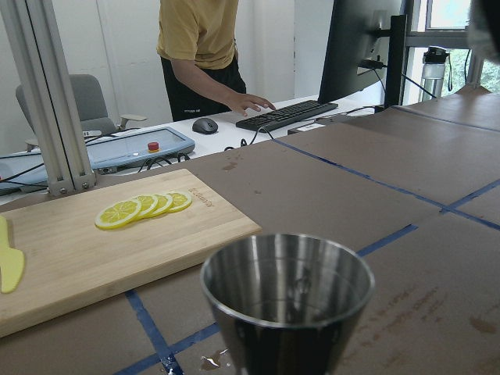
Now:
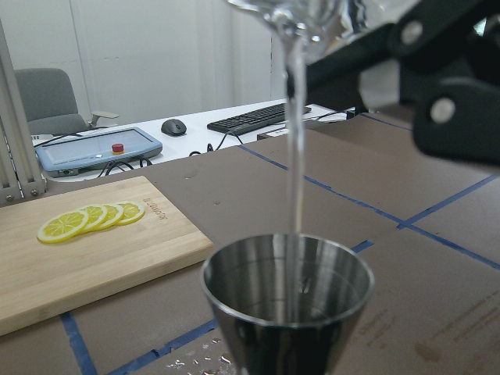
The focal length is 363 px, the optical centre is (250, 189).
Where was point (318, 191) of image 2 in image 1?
[357, 180]
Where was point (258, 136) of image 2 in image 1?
[289, 131]
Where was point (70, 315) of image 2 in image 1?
[134, 292]
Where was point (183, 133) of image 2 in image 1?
[215, 131]
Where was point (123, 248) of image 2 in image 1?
[176, 232]
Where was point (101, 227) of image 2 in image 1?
[154, 214]
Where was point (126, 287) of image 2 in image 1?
[182, 268]
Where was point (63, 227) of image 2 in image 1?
[119, 214]
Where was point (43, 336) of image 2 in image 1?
[111, 311]
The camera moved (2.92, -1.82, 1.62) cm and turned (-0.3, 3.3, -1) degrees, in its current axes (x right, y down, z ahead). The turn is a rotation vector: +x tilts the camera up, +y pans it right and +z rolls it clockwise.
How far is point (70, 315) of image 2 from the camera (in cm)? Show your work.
Match in image 1: (134, 292)
Lens distortion: small
Without the rotation = (134, 292) rotated by (0.3, -3.3, 1) degrees = (109, 290)
Shift in x = 109 − 70 = 39 px
Pixels from centre = 109 − 250 = -141 px
Depth = (focal length × move right − pixels from centre × move ahead) / shift = (363 × 2.92 − (-141) × 1.62) / 39 = (1059.96 − (-228.42)) / 39 = 1288.38 / 39 = 33.0 cm
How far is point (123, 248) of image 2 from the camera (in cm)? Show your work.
Match in image 1: (176, 232)
Lens distortion: small
Without the rotation = (176, 232) rotated by (0.3, -3.3, 1) degrees = (153, 229)
Shift in x = 153 − 123 = 30 px
Pixels from centre = 153 − 250 = -97 px
Depth = (focal length × move right − pixels from centre × move ahead) / shift = (363 × 2.92 − (-97) × 1.62) / 30 = (1059.96 − (-157.14)) / 30 = 1217.1 / 30 = 40.6 cm
